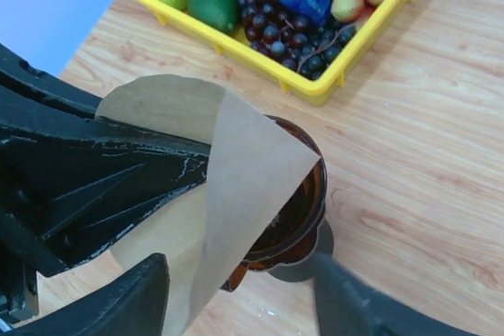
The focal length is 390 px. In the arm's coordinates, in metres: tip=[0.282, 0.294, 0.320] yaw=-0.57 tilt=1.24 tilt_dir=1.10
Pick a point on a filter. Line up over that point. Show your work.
Filter: at (241, 182)
Spot straight below the gripper: (224, 262)
Error right in the image ≈ 0.011 m
Error up in the image ≈ 0.025 m
Image right, in the arm's axes = (cos(yaw), sin(yaw)) = (cos(-0.57), sin(-0.57)) = (0.842, -0.540)
Image up, in the arm's axes = (-sin(yaw), cos(yaw)) = (0.540, 0.842)
Move = error right · image right + error up · image up = 0.011 · (0.842, -0.540) + 0.025 · (0.540, 0.842) = (0.023, 0.015) m
Goal = tip + move = (0.282, 0.294) + (0.023, 0.015) = (0.305, 0.309) m
Length of the move = √(0.023² + 0.015²) = 0.027 m
Lined up before the move (within 0.02 m)? 0.027 ≥ 0.02, so no
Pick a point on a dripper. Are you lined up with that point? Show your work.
Dripper: at (302, 212)
Spot straight below the gripper: (224, 262)
Error right in the image ≈ 0.019 m
Error up in the image ≈ 0.054 m
Image right, in the arm's axes = (cos(yaw), sin(yaw)) = (cos(-0.57), sin(-0.57)) = (0.842, -0.540)
Image up, in the arm's axes = (-sin(yaw), cos(yaw)) = (0.540, 0.842)
Move = error right · image right + error up · image up = 0.019 · (0.842, -0.540) + 0.054 · (0.540, 0.842) = (0.045, 0.035) m
Goal = tip + move = (0.282, 0.294) + (0.045, 0.035) = (0.327, 0.329) m
Length of the move = √(0.045² + 0.035²) = 0.057 m
Lined up (within 0.02 m)? 0.057 ≥ 0.02, so no
